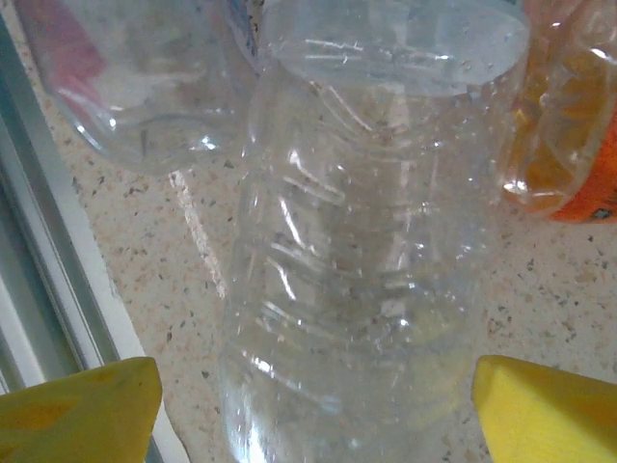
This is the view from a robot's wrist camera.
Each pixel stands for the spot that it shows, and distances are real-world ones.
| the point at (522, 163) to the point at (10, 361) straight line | 8.0 inches |
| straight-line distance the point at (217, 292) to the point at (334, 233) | 1.9 inches |
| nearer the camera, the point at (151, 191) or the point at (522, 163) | the point at (522, 163) |
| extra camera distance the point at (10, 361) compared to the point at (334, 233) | 0.9 inches |
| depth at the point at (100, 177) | 5.5 inches |
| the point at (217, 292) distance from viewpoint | 5.5 inches |
